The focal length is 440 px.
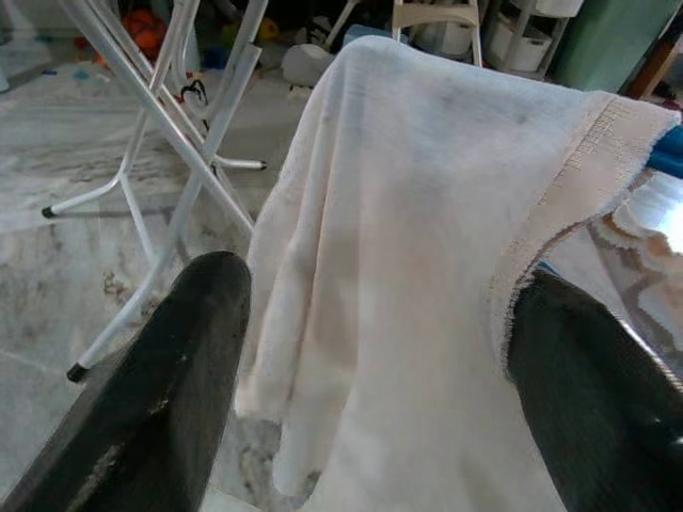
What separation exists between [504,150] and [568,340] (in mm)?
47

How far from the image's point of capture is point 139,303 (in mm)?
842

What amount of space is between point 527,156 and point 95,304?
3.334 feet

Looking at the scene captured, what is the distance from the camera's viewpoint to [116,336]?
2.843ft

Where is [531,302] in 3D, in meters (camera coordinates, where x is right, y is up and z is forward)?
(0.035, -0.009, 0.081)

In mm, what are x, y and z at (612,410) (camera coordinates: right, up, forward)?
(38, -22, 62)

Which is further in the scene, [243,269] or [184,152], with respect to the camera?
[184,152]

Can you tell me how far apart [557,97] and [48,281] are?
3.628ft

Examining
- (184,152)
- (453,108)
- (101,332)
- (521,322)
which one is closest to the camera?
(521,322)

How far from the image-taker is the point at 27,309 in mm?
886

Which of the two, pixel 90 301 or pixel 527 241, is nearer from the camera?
pixel 527 241

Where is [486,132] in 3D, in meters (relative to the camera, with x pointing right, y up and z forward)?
(0.034, 0.030, 0.105)

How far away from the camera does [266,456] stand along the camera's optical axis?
2.528 feet

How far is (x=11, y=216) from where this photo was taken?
1.05m

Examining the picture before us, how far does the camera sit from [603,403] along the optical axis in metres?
0.06

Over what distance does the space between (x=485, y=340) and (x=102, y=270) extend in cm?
106.4

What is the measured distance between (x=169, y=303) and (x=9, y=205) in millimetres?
1302

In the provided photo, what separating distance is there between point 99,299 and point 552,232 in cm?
102.6

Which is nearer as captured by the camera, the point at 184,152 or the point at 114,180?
the point at 184,152

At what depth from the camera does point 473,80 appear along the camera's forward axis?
0.351 ft

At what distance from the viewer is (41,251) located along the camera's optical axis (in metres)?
0.99

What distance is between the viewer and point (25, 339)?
0.84 metres

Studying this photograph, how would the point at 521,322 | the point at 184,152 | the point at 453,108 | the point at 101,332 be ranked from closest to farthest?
the point at 521,322 → the point at 453,108 → the point at 184,152 → the point at 101,332
